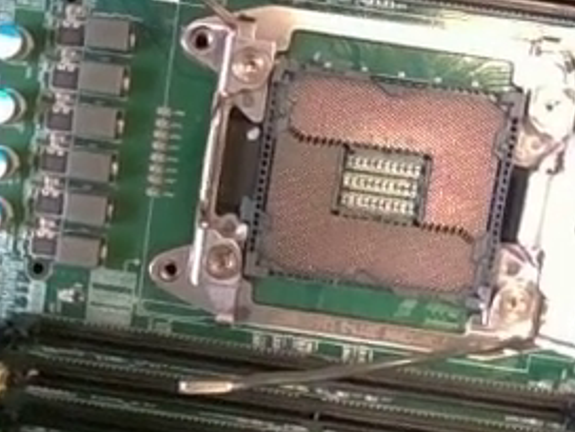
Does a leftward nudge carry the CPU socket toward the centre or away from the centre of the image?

toward the centre

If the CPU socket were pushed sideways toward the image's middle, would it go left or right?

left

